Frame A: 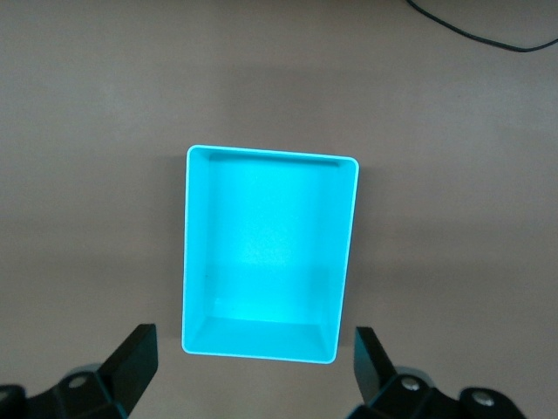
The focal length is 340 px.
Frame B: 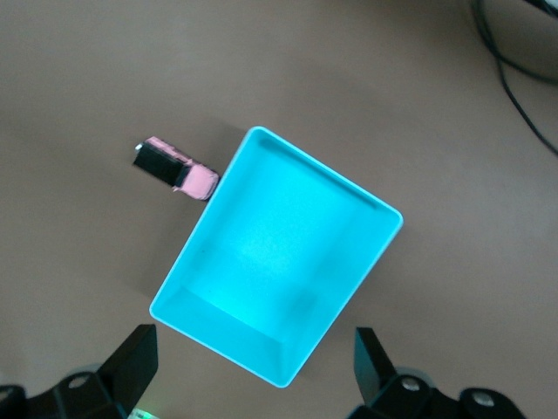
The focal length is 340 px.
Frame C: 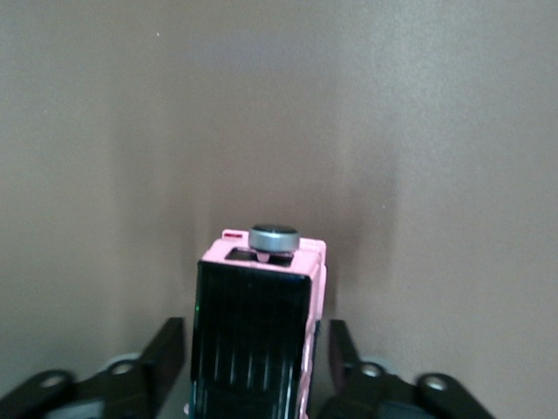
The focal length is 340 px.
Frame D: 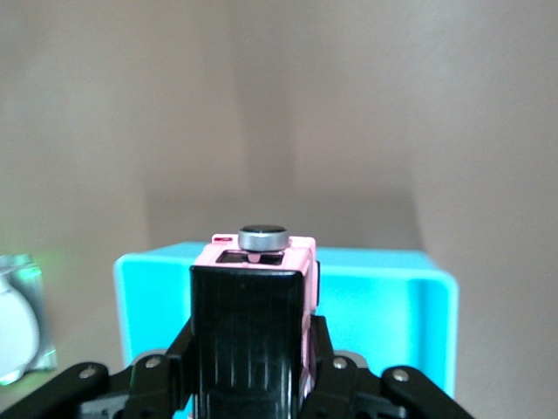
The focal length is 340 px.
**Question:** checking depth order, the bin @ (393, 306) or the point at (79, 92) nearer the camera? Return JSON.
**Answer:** {"result": "bin @ (393, 306)"}

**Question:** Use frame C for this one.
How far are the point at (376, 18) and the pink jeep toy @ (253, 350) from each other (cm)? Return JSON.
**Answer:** {"result_cm": 13.2}

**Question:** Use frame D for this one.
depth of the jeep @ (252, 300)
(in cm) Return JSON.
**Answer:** {"result_cm": 12.0}

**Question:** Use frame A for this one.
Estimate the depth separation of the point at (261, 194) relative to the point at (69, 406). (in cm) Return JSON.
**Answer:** {"result_cm": 45.0}

